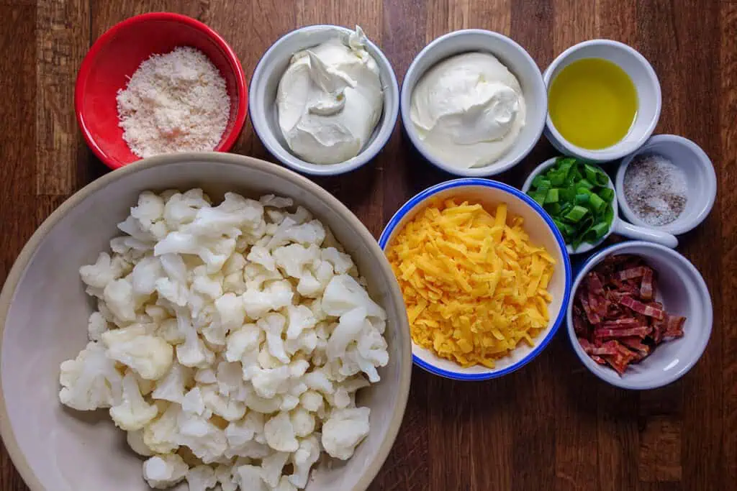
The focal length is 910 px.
Estimate depth: the white bowl with blue rim at (536, 236). Measure in cm. Leave out the unit.
58.6
How far into the scene is the red bowl at (126, 62), counting from the camera (cm)? Leave out the unit.
57.4
depth from camera for the white ramekin at (616, 221)
Measure in cm. Leave out the unit.
59.3
Which of the point at (164, 272) and the point at (640, 204) is at the front, depth-wise?
point at (164, 272)
Guess how far the cream cheese at (329, 101) is from the lens. Measure in cm. Leave out the unit.
56.3
How much distance separates the camera from the point at (96, 250) (cm)? Leave out the unit.
52.2
Compute the depth of the point at (203, 98) in camera coordinates. Measure in cm. Leave out the unit.
57.1
